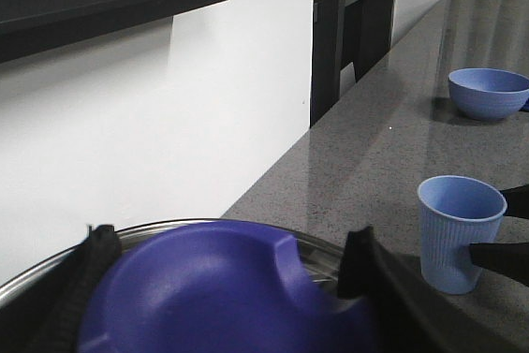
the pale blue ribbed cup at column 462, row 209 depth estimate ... 50.4 cm.
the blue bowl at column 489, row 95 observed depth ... 81.9 cm.
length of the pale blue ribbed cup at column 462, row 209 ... 12.1 cm.
